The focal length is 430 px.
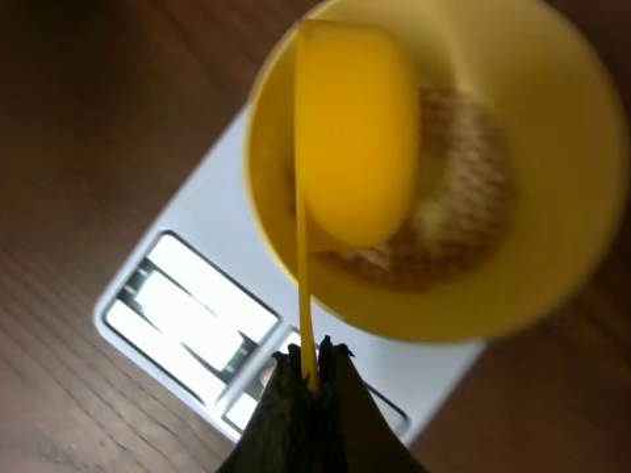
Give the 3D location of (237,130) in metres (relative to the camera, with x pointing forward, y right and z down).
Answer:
(0.191, -0.035, -0.048)

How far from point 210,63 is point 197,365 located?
0.490 feet

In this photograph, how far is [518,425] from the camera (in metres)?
0.213

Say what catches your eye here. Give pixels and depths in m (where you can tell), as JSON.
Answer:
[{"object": "pale yellow bowl", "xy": [548, 284], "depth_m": 0.140}, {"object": "bright yellow scoop", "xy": [359, 132]}]

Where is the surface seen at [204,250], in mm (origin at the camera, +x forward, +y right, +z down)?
(190, -50, 6)

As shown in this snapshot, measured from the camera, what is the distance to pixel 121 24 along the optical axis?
21.5cm

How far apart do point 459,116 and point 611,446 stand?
180 millimetres

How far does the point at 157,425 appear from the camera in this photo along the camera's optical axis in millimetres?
208

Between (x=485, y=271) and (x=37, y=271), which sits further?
(x=37, y=271)

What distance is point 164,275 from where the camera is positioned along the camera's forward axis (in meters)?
0.191

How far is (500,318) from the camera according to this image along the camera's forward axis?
13.7 cm

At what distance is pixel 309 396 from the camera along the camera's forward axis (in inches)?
3.10

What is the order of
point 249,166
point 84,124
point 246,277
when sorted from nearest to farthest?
point 249,166 < point 246,277 < point 84,124

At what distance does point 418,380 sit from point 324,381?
12.4cm

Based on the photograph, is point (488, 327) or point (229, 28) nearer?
point (488, 327)

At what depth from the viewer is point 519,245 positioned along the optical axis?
16.0 cm

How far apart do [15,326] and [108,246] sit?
62 millimetres

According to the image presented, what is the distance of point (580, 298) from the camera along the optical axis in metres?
0.216
